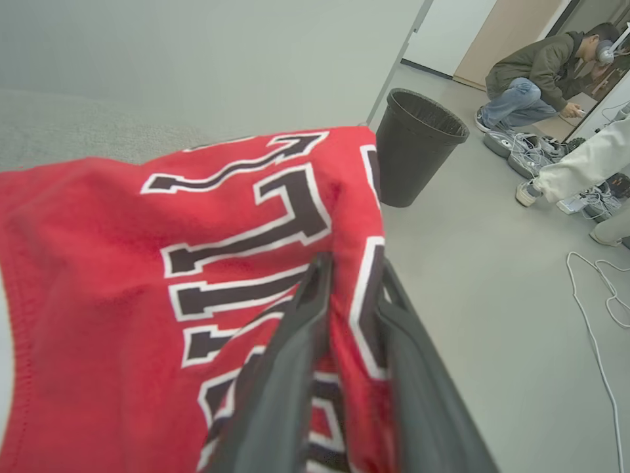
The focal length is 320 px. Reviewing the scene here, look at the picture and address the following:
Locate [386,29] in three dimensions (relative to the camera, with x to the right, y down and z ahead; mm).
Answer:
(172, -500, 761)

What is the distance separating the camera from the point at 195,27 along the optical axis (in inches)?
23.71

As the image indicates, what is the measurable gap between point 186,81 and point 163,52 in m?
0.064

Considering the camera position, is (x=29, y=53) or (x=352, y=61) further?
(x=352, y=61)

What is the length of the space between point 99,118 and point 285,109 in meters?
0.538

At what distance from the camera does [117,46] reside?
0.573 m

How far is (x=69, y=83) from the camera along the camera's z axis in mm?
580

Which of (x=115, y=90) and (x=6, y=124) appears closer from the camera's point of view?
(x=6, y=124)

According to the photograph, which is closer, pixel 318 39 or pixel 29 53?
pixel 29 53

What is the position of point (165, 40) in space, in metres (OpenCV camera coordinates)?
(-0.274, -0.358, 0.596)

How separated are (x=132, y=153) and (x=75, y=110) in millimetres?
84

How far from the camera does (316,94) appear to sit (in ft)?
2.715

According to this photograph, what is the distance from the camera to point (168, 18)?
0.574 metres

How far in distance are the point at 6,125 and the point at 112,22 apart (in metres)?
0.373

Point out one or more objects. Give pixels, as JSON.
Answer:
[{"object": "garment", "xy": [115, 263]}, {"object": "black bin", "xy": [417, 151]}]

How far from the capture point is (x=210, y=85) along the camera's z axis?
694 mm

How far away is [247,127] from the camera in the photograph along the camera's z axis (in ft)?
2.662

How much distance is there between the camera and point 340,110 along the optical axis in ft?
2.963
